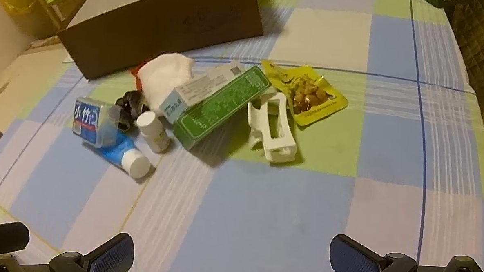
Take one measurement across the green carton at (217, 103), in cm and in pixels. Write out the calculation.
Actual span ≈ 3.1 cm
Endpoints: (211, 95), (229, 118)
Span in the image = √((229 − 211)² + (118 − 95)²) = 29 px
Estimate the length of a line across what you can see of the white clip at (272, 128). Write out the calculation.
Actual span ≈ 4.4 cm
Endpoints: (249, 133), (288, 125)
Span in the image = √((288 − 249)² + (133 − 125)²) = 40 px
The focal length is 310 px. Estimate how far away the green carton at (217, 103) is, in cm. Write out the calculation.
Distance from the camera = focal length × actual span / span in the image = 310 × 3.1 / 29 = 33.1 cm
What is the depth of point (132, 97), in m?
0.39
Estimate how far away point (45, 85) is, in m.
0.57
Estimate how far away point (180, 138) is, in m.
0.35
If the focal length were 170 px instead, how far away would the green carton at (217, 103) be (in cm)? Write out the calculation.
Distance from the camera = focal length × actual span / span in the image = 170 × 3.1 / 29 = 18.2 cm
